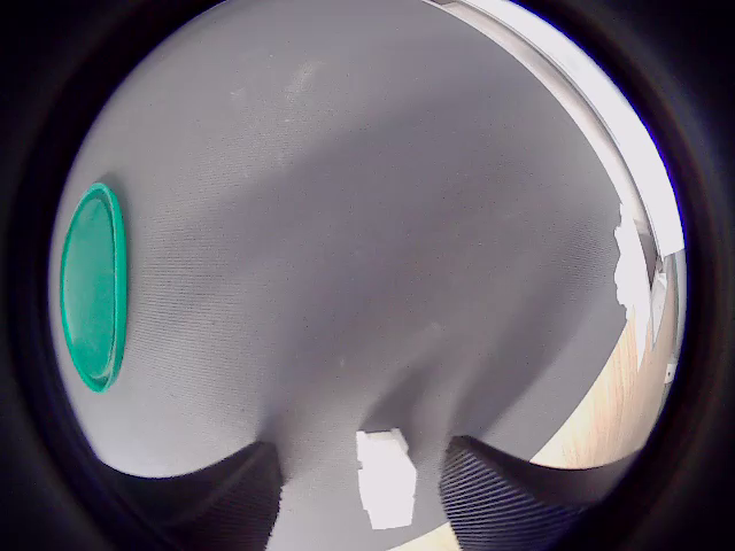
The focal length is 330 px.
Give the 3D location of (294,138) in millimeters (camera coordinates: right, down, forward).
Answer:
(-21, -41, 79)

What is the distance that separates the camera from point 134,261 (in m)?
0.071

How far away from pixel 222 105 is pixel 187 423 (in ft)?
0.337

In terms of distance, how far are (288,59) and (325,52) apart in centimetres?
1.3

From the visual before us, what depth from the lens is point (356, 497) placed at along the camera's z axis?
79 millimetres

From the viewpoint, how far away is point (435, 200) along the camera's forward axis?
0.084 m

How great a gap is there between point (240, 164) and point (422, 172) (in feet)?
0.166

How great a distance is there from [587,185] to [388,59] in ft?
0.308

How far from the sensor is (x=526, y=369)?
87mm

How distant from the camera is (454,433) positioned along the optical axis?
0.274 feet

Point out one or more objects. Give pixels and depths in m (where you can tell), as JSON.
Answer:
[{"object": "green lid", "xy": [93, 287]}, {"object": "white terminal", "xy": [386, 479], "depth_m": 0.061}]

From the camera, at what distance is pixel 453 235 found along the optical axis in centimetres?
8.5

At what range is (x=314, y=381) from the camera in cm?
7.9

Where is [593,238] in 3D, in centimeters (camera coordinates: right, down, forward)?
(8.8, -1.8, 9.4)

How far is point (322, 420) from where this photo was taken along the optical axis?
7.9 cm
